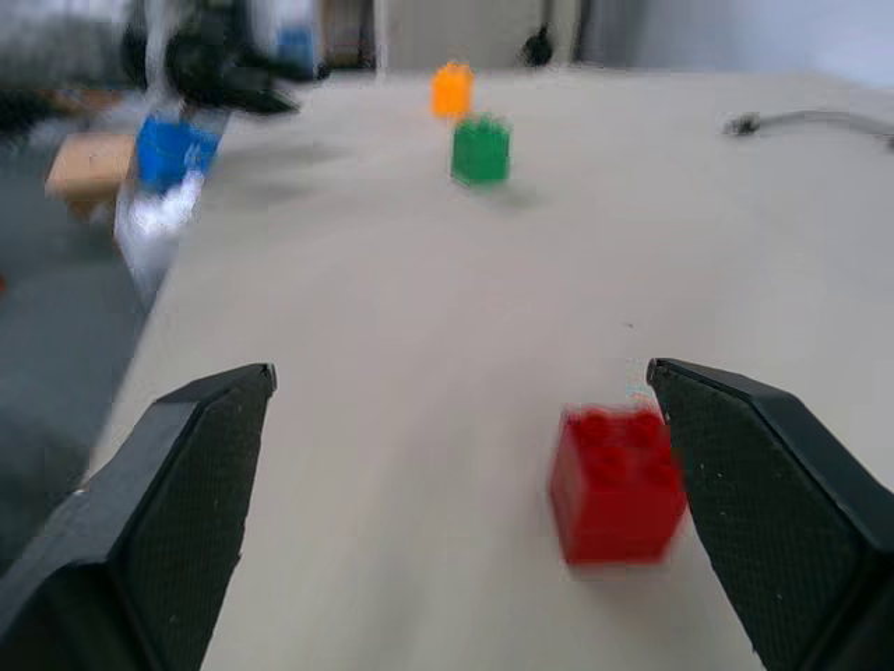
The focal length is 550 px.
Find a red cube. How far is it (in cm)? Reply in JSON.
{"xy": [616, 482], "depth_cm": 14.9}
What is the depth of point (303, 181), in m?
0.424
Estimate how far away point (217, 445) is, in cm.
7.6
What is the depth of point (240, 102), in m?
0.364
